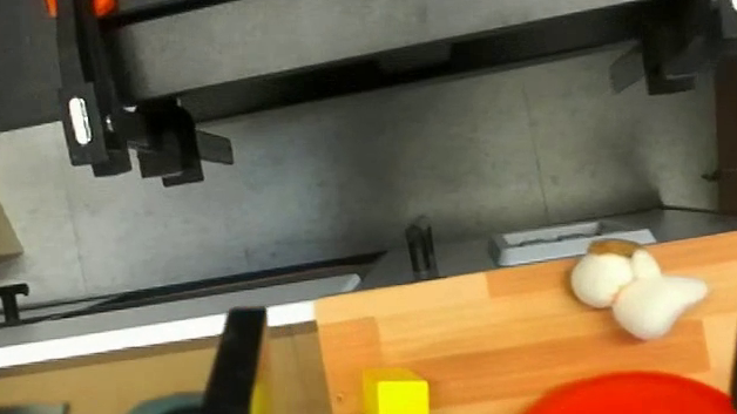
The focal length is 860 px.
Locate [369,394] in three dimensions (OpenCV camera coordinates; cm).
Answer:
(0.0, 11.1, 50.5)

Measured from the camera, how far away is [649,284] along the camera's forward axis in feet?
1.535

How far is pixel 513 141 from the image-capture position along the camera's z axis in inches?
42.91

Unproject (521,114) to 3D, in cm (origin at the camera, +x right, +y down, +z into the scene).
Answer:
(19.2, -11.6, 108.9)

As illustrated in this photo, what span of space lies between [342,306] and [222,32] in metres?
0.191

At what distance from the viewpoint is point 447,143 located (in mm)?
1100

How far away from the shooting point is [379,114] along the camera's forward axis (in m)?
1.110

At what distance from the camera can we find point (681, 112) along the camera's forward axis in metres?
1.066

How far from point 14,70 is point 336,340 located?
0.235 m

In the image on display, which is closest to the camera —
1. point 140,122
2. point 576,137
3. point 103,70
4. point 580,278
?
point 103,70

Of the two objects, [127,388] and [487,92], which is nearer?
[127,388]

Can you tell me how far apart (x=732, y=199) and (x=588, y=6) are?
0.642m

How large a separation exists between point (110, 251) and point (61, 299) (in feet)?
0.316

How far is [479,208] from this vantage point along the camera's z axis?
1.097m

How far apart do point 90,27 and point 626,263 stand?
30.1 centimetres

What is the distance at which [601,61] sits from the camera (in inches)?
42.39

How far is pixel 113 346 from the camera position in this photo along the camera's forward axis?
22.68 inches

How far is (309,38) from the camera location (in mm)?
397

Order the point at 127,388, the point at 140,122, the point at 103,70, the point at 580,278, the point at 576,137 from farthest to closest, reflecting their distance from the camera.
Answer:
the point at 576,137 > the point at 127,388 > the point at 580,278 > the point at 140,122 > the point at 103,70

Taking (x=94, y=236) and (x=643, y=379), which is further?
(x=94, y=236)

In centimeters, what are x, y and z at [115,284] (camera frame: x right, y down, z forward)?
(-34.0, 10.5, 115.2)

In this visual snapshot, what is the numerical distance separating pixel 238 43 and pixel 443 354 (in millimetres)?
225
